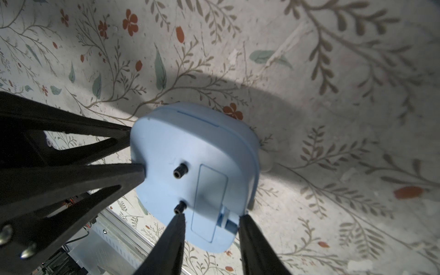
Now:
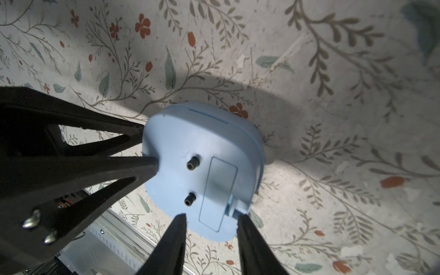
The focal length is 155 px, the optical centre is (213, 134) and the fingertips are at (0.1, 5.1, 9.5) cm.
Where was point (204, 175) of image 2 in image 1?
[193, 183]
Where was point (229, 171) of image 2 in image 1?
[219, 180]
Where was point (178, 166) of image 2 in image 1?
[166, 173]
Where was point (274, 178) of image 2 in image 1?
[273, 185]
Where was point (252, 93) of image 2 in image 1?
[247, 92]
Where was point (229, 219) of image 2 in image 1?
[221, 230]
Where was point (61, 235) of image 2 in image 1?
[40, 249]
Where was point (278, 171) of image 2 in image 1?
[276, 177]
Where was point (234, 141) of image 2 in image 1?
[223, 147]
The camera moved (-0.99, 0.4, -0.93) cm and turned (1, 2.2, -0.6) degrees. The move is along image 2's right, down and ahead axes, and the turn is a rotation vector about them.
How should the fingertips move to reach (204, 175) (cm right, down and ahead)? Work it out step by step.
Match in image 1: (193, 183)
Lens distortion: small
Corrected for the turn = (193, 183) rotated by (-1, -2.2, 0.6) degrees = (186, 186)
Disparity in x = 186 − 204 = -18 px
Pixels from centre = 186 − 213 = -27 px
Depth = (focal length × move right − pixels from centre × move ahead) ÷ disparity = (155 × (-0.99) − (-27) × (-0.93)) ÷ (-18) = (-153.45 − 25.11) ÷ (-18) = -178.56 ÷ (-18) = 9.9 cm
Right of the camera ≈ -0.6 cm
Down from the camera ≈ 2.4 cm
From the fingertips = (right, down, depth) − fingertips = (-0.6, 2.4, 9.9) − (0.1, 5.1, 9.5) = (-0.7, -2.7, 0.4) cm
Between the fingers? no
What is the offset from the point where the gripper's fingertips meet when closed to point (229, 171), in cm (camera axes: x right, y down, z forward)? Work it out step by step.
Match in image 1: (219, 180)
Lens distortion: small
Corrected for the turn = (219, 180) rotated by (-1, -2.2, 0.6) degrees = (213, 183)
Disparity in x = 213 − 229 = -16 px
Pixels from centre = 213 − 213 = 0 px
Depth = (focal length × move right − pixels from centre × move ahead) ÷ disparity = (155 × (-0.99) − 0 × (-0.93)) ÷ (-16) = (-153.45 − 0) ÷ (-16) = -153.45 ÷ (-16) = 9.6 cm
Right of the camera ≈ 1.0 cm
Down from the camera ≈ 2.1 cm
From the fingertips = (right, down, depth) − fingertips = (1.0, 2.1, 9.6) − (0.1, 5.1, 9.5) = (0.9, -3.0, 0.1) cm
Between the fingers? no
